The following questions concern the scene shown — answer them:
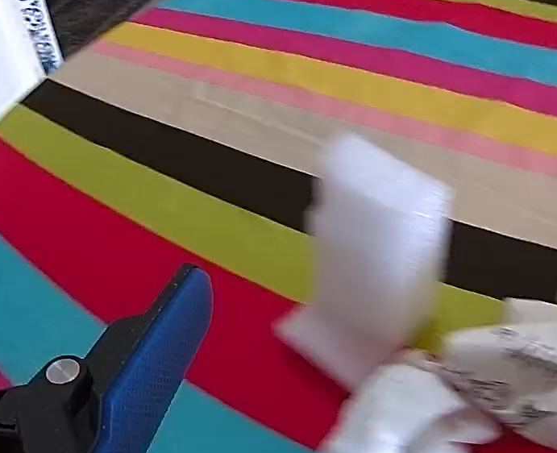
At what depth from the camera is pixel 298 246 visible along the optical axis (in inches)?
11.34

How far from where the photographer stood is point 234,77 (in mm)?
424

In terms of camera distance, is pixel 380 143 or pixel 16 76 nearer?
pixel 380 143

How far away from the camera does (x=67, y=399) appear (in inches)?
3.07

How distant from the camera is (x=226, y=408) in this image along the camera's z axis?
22.7 centimetres

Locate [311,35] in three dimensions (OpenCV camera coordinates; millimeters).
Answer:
(28, -184, 460)

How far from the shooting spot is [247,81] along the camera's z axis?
41.6cm

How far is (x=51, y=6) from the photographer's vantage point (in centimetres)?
293.0

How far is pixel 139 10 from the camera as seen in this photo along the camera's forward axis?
261.8 cm

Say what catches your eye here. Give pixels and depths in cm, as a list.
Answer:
- folded white foam sheet (383, 251): 18.9 cm
- printed paper wrapper (518, 370): 16.7 cm

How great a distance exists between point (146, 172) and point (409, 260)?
0.224 meters

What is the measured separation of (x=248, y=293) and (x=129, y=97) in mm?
248

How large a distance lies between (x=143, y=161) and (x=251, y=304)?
0.156m

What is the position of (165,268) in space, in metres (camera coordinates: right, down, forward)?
(-0.067, 0.026, 0.291)

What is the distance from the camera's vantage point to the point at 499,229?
0.269 m

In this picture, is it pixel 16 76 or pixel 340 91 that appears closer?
pixel 340 91

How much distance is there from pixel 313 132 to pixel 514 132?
0.147 meters

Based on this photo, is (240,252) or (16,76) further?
(16,76)
